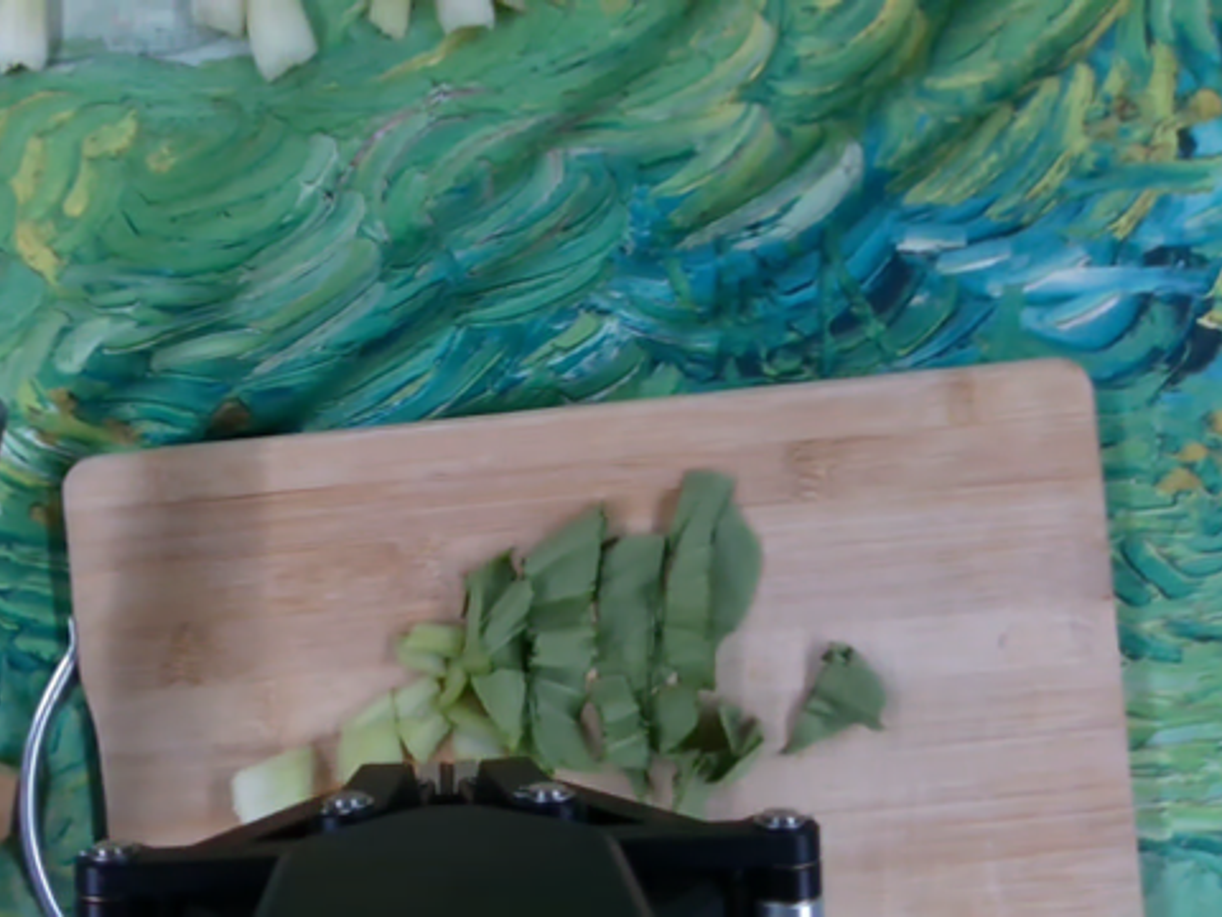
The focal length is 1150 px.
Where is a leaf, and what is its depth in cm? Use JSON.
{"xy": [846, 699], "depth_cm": 37.3}
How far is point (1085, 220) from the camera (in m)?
0.393
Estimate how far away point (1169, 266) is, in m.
0.394
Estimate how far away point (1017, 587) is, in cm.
37.9
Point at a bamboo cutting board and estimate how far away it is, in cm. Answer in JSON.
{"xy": [263, 548], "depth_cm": 37.2}
